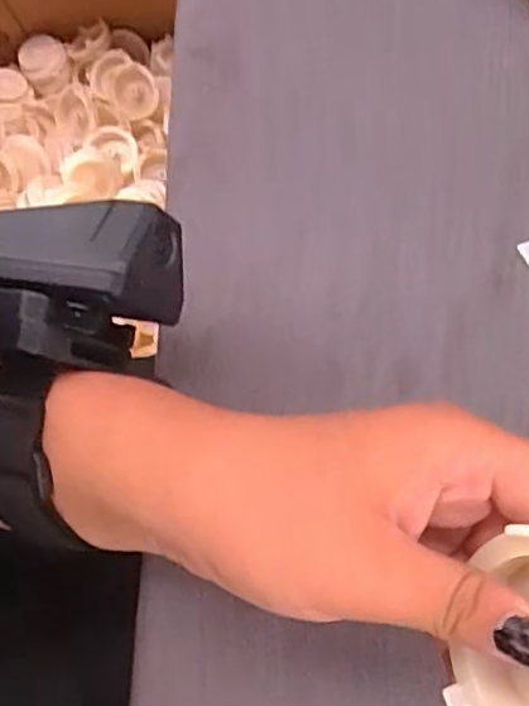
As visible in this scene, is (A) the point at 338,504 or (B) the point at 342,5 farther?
(B) the point at 342,5

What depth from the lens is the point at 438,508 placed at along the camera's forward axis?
0.569ft

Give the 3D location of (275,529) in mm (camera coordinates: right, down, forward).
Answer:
(3, 42, 164)

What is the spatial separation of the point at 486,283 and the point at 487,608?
12.8cm

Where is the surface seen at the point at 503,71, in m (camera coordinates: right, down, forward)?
(0.093, -0.107, 0.273)

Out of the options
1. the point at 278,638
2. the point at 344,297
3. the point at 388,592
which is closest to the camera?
the point at 388,592

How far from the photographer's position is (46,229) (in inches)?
8.15

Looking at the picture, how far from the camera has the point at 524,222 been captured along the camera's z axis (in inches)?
10.09

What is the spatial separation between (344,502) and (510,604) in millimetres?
48

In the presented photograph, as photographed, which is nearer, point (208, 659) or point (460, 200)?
point (208, 659)

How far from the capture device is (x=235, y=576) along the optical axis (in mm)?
171

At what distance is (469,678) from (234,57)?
23.1 centimetres

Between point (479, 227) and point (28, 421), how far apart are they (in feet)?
0.55

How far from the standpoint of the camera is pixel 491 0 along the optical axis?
11.10 inches

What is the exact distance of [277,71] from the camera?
278 millimetres

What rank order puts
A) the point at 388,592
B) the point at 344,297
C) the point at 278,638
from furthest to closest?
1. the point at 344,297
2. the point at 278,638
3. the point at 388,592

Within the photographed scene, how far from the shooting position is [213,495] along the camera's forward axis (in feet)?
0.56

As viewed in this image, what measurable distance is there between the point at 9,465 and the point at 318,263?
4.90 inches

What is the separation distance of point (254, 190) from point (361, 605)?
166mm

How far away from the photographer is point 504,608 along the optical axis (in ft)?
0.53

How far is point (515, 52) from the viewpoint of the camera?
277mm

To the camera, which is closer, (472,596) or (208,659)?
(472,596)

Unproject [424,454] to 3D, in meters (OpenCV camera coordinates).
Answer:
(0.040, 0.025, 0.170)
